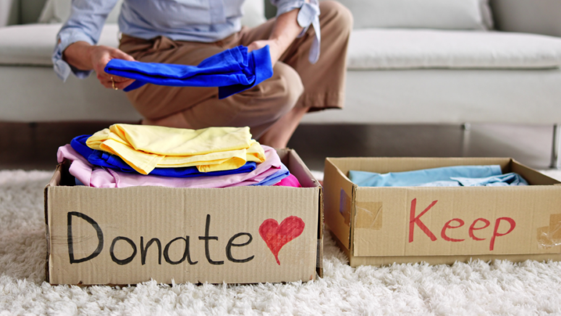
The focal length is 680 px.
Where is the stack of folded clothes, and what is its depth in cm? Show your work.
Position in the image: (173, 158)
Opposite edges: (57, 154), (296, 179)
Span in pixels = sqrt((296 - 57)^2 + (179 - 154)^2) = 240 px
True span: about 36.1 cm
Distance = focal length * true span / span in pixels = 680 * 36.1 / 240 = 102.3 cm
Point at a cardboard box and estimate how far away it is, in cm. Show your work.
Position in the image: (183, 233)
Opposite edges: (47, 235), (322, 229)
Span in pixels = sqrt((322 - 47)^2 + (235 - 229)^2) = 275 px
True span: about 39.3 cm
Distance = focal length * true span / span in pixels = 680 * 39.3 / 275 = 97.2 cm
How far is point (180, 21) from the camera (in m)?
1.41
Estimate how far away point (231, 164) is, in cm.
102.4
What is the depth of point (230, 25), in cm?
147.9
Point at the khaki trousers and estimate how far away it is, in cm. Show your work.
Position in the image: (256, 98)
Opposite edges: (127, 92), (345, 64)
Span in pixels = sqrt((345 - 127)^2 + (92 - 64)^2) = 220 px
True span: about 45.7 cm
Distance = focal length * true span / span in pixels = 680 * 45.7 / 220 = 141.3 cm
